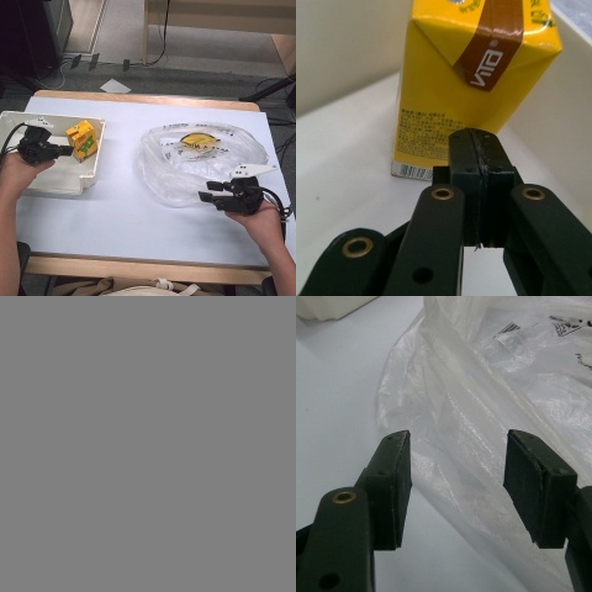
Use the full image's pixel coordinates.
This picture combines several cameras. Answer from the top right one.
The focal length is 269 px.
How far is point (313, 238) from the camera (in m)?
0.139
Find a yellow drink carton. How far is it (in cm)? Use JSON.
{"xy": [473, 74], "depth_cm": 7.7}
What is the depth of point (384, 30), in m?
0.162
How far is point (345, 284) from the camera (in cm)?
4.9
